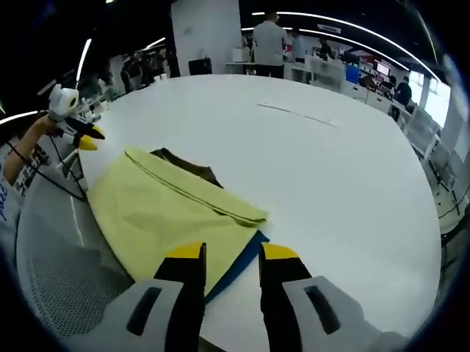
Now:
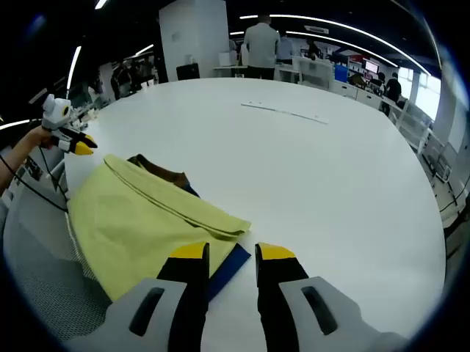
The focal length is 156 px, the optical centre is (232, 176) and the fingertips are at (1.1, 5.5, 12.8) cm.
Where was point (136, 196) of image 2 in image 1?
[162, 187]
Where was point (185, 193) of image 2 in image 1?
[211, 185]
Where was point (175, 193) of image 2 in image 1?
[202, 185]
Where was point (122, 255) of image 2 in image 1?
[148, 241]
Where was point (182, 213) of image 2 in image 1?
[209, 203]
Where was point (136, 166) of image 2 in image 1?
[160, 158]
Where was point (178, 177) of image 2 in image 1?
[203, 170]
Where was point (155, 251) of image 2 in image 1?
[181, 236]
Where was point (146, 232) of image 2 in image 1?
[173, 220]
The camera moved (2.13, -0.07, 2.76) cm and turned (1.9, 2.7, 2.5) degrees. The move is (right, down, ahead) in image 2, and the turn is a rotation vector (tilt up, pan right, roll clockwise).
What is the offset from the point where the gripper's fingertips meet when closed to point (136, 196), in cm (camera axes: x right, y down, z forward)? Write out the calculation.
Match in image 1: (162, 187)
Lens distortion: too large to triangulate
Estimated depth ≈ 21.0 cm
Right of the camera ≈ -15.1 cm
Down from the camera ≈ 3.2 cm
Offset = (right, down, depth) - fingertips = (-15.1, 3.2, 21.0) - (1.1, 5.5, 12.8) = (-16.2, -2.3, 8.2) cm
Would the fingertips close on that exact spot? no
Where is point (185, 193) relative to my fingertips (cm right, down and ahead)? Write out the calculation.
Match in image 1: (211, 185)
Lens distortion: too large to triangulate
Estimated depth ≈ 20.8 cm
Right of the camera ≈ -6.6 cm
Down from the camera ≈ 2.3 cm
Offset = (right, down, depth) - fingertips = (-6.6, 2.3, 20.8) - (1.1, 5.5, 12.8) = (-7.7, -3.2, 8.0) cm
Would the fingertips close on that exact spot? no
